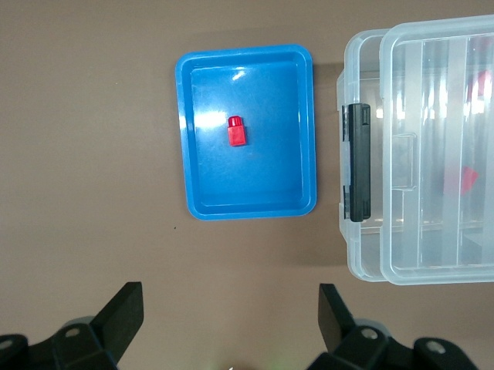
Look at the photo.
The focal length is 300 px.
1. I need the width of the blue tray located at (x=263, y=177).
0.26 metres
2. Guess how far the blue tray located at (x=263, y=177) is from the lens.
0.63 metres
